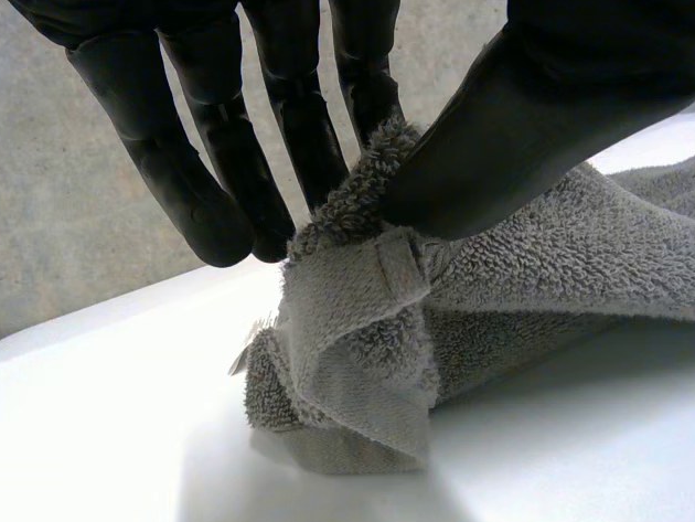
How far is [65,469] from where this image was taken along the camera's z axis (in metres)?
0.251

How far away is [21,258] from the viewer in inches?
23.77

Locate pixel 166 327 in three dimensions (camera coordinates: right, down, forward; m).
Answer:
(-0.190, 0.069, 0.451)

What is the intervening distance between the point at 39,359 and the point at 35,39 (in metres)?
0.414

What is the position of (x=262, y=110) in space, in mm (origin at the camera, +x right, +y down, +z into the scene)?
(-132, -231, 668)

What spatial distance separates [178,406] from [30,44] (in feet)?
1.825

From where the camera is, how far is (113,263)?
64.3cm

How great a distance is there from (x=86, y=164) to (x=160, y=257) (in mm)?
163

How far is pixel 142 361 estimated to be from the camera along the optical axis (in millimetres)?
375

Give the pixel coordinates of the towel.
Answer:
[356, 319]

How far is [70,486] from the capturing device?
0.235m

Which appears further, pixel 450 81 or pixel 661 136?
pixel 450 81

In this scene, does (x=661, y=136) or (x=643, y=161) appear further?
(x=661, y=136)

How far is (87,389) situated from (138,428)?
0.115 meters

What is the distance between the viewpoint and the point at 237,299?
0.476 meters

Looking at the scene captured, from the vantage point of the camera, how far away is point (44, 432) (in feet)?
0.994

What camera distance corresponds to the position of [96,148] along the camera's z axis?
0.607 metres

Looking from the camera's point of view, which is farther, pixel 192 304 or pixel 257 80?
pixel 257 80
